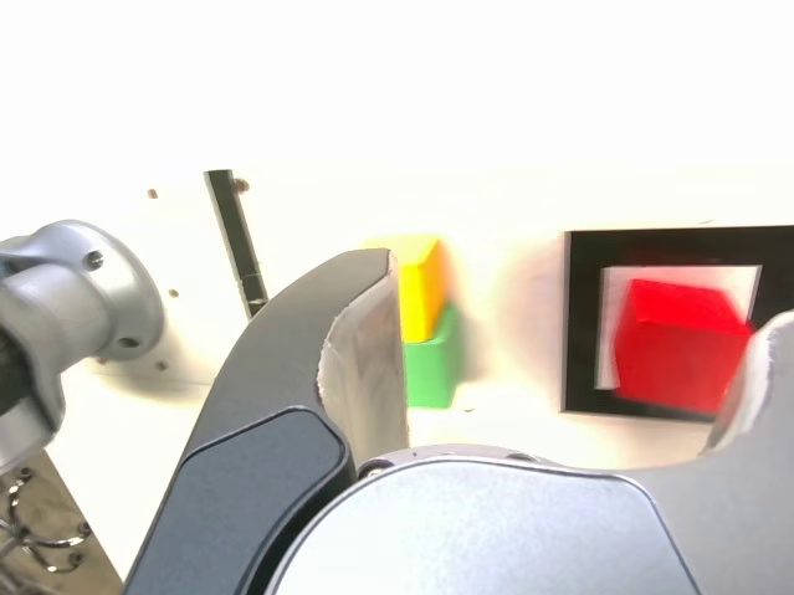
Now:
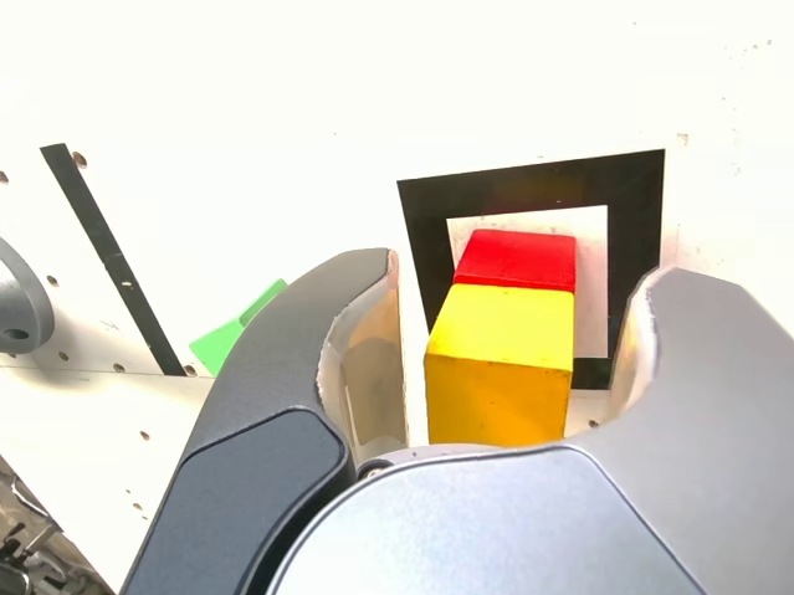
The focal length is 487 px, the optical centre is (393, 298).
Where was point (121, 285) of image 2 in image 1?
[249, 302]
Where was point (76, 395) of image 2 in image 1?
[162, 405]
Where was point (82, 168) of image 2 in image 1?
[242, 193]
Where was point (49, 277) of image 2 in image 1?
[171, 290]
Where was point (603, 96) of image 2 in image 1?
[775, 177]
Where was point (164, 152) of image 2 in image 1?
[335, 185]
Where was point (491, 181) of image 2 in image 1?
[655, 238]
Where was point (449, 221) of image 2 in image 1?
[606, 269]
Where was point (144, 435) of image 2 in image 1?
hidden
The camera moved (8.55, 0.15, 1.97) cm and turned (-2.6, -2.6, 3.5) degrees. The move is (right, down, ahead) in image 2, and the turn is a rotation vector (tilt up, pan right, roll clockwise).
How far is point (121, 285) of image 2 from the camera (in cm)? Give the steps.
In image 1: (249, 302)
Lens distortion: small
Without the rotation = (249, 302) rotated by (2.6, 2.6, -3.5) degrees = (273, 288)
Disparity in x = 273 - 121 = 152 px
Pixels from centre = 273 - 393 = -120 px
Depth = (focal length · move right - pixels from centre · move ahead) / disparity = (487 · 8.55 - (-120) · 1.97) / 152 = (4163.85 - (-236.4)) / 152 = 4400.25 / 152 = 28.9 cm
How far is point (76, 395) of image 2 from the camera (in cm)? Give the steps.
In image 1: (162, 405)
Lens distortion: small
Without the rotation = (162, 405) rotated by (2.6, 2.6, -3.5) degrees = (197, 393)
Disparity in x = 197 - 76 = 121 px
Pixels from centre = 197 - 393 = -196 px
Depth = (focal length · move right - pixels from centre · move ahead) / disparity = (487 · 8.55 - (-196) · 1.97) / 121 = (4163.85 - (-386.12)) / 121 = 4549.97 / 121 = 37.6 cm
